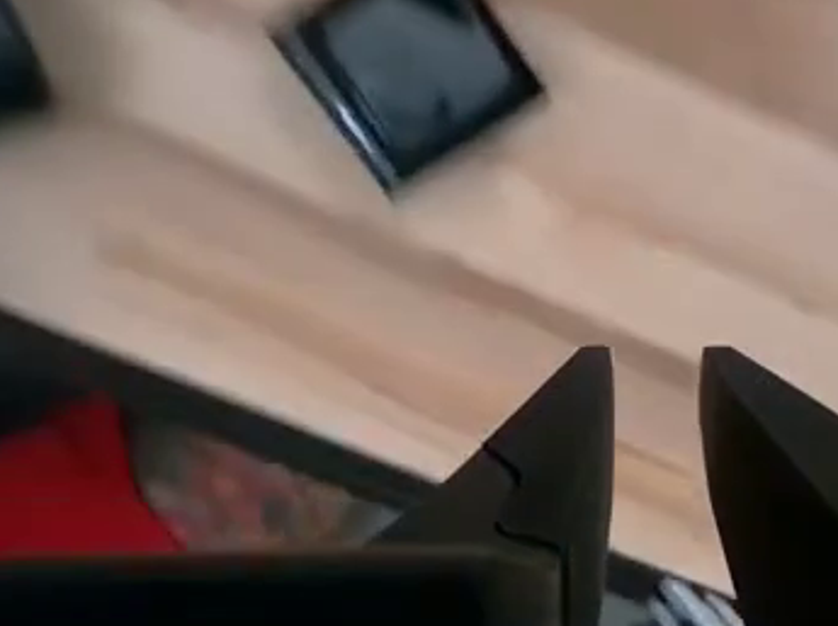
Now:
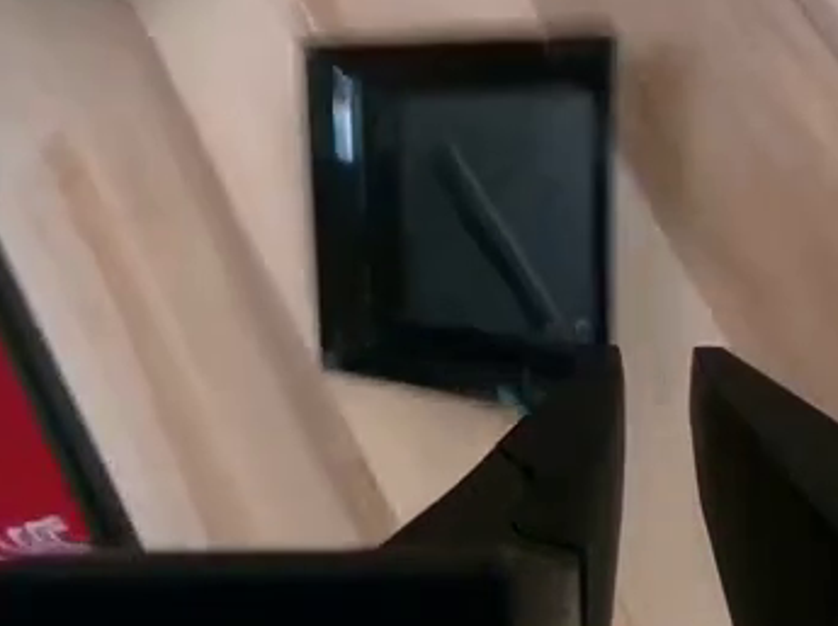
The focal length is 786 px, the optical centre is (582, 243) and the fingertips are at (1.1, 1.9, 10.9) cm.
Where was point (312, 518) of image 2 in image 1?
[441, 326]
